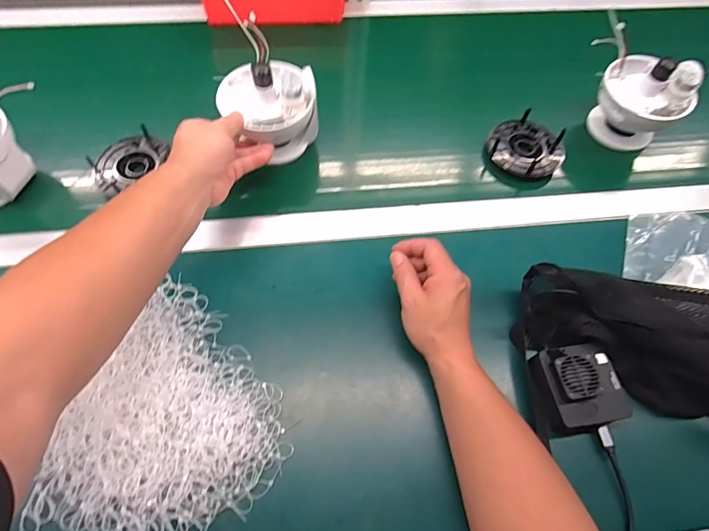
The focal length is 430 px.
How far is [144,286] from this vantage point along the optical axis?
0.373m

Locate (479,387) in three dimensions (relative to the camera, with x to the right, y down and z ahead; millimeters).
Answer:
(114, 111, 388)

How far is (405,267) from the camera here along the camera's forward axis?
44.3cm

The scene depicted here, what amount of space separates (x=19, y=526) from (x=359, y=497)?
29.7 cm

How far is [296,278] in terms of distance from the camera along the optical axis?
49.3 centimetres

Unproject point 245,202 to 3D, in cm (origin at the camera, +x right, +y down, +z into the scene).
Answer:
(-15.6, -8.9, 60.9)

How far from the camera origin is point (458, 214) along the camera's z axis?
1.789 feet

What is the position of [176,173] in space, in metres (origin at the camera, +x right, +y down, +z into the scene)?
(-0.164, -0.084, 0.395)

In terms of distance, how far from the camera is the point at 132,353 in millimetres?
420

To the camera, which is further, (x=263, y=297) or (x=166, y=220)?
(x=263, y=297)

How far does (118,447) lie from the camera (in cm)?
38.4

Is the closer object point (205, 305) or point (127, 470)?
point (127, 470)

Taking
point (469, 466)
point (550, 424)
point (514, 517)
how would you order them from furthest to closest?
point (550, 424) > point (469, 466) > point (514, 517)

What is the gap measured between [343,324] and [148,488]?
23.4cm

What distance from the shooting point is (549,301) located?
44.3 cm

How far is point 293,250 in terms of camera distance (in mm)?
513

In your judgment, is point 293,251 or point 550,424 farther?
point 293,251

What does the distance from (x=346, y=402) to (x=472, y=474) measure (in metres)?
0.135

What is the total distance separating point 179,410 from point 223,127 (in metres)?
0.289

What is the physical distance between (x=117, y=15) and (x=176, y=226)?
0.562 meters

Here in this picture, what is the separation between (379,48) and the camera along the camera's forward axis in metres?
0.830

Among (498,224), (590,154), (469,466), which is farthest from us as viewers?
(590,154)

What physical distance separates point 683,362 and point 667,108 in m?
0.345
